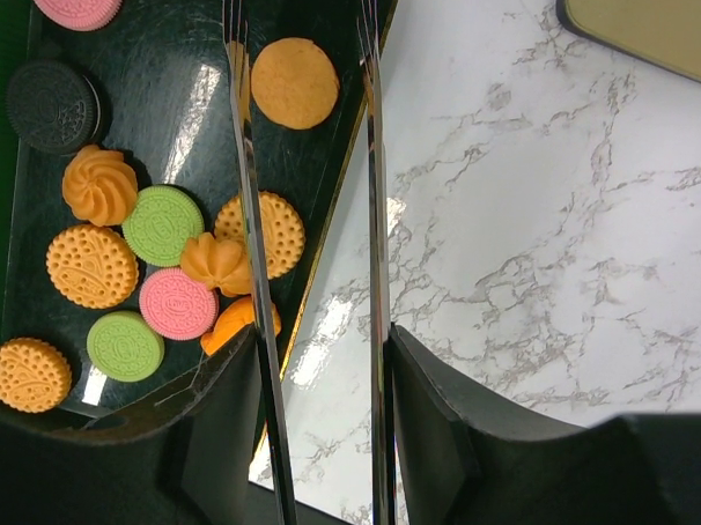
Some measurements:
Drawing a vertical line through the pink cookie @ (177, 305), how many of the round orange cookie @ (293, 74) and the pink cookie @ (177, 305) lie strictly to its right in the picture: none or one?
one
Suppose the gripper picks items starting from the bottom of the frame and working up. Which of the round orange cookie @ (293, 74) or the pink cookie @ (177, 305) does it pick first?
the pink cookie
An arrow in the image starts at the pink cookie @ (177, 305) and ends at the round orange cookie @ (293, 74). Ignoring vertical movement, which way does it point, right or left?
right
